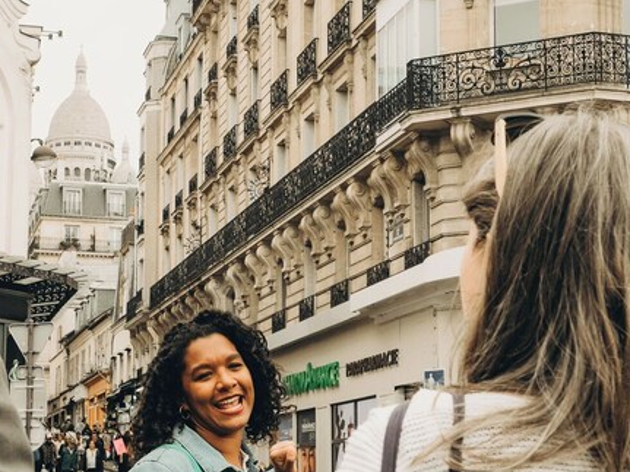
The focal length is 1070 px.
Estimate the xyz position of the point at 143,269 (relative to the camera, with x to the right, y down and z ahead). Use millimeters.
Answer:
(-8231, 1609, 51021)

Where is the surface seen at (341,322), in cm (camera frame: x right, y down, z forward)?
(64, 214, 2666)

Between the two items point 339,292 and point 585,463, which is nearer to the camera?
point 585,463

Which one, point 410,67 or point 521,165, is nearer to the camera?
point 521,165

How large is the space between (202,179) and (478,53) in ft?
66.8

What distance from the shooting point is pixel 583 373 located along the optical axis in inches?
63.9

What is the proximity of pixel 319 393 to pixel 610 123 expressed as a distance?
27.6m

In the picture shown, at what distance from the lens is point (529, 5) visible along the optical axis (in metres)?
22.7

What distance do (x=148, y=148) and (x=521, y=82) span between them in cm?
3193

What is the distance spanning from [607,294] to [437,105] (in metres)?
20.7

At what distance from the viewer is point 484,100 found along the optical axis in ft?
71.9

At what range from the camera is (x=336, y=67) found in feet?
92.2

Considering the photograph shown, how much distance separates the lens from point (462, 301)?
191 cm

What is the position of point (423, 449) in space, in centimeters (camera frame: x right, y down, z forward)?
(16, 31, 155)

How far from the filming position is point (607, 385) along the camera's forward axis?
1610mm

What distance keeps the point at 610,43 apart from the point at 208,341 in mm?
19099

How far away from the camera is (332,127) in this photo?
1114 inches

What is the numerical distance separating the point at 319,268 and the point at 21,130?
1033 cm

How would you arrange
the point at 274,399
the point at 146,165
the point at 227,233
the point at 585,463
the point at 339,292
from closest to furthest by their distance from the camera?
the point at 585,463 < the point at 274,399 < the point at 339,292 < the point at 227,233 < the point at 146,165

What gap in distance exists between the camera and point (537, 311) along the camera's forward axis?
67.0 inches

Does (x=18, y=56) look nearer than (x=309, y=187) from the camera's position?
Yes

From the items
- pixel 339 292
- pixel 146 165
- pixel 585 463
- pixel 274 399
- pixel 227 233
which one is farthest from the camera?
pixel 146 165

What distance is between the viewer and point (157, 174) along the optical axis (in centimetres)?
5039
